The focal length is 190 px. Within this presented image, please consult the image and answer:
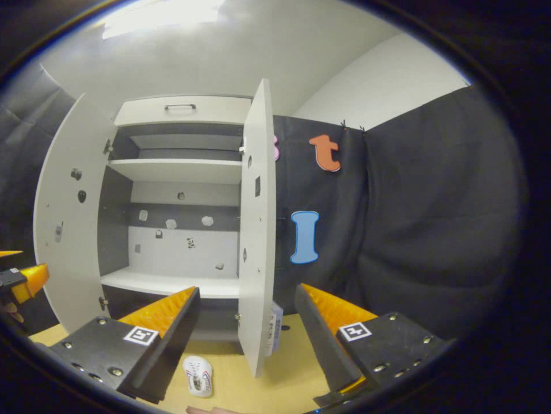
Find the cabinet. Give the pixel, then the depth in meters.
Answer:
[164,282], 0.507 meters

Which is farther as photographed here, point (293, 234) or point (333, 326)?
point (293, 234)

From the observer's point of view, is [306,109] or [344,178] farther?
[306,109]

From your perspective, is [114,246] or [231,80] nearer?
[114,246]

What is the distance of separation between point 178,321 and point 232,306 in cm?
75.8

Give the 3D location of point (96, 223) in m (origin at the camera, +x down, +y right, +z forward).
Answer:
(0.056, -0.542, 0.356)

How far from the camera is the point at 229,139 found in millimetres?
701

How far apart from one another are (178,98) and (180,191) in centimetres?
46.8

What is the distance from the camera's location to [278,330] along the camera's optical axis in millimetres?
516

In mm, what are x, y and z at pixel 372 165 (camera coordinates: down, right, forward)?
(-317, 674, 1098)

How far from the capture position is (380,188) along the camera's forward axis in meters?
1.028

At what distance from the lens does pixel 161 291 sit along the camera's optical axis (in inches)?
16.27

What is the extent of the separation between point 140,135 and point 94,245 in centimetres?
50.9

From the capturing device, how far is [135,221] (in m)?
0.646

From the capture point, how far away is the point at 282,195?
96.9 centimetres

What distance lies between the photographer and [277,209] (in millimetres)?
951

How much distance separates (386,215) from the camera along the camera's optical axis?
3.139ft

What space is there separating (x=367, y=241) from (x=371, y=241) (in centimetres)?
3.6
